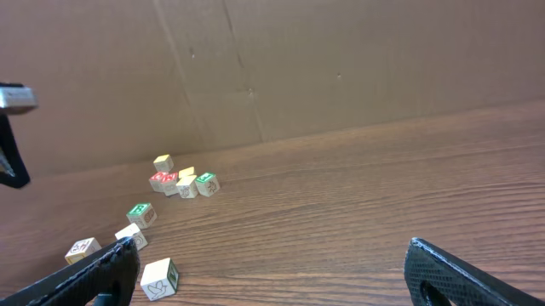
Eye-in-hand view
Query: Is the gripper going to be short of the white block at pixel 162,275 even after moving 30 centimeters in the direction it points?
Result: No.
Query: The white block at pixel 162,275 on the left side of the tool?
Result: Yes.
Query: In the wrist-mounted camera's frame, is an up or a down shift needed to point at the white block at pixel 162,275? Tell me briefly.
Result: Shift down, then it points at the white block at pixel 162,275.
